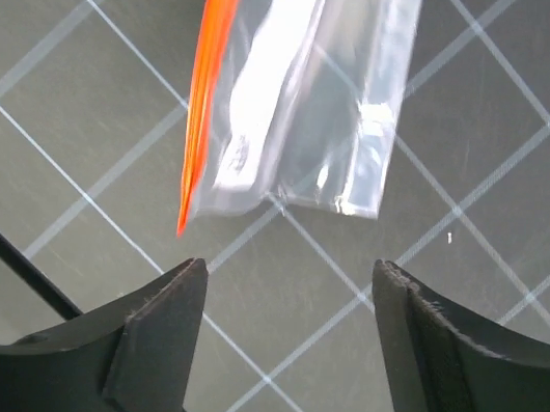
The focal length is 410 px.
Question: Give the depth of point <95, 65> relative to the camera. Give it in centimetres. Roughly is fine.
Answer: 32 centimeters.

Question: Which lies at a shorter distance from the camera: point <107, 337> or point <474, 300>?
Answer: Point <107, 337>.

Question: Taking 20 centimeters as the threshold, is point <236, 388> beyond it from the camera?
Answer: Yes.

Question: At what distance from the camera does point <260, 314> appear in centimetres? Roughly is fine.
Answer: 34 centimeters.

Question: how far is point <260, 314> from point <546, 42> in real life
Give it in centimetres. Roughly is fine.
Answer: 33 centimeters.

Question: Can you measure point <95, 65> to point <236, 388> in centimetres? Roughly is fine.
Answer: 29 centimeters.

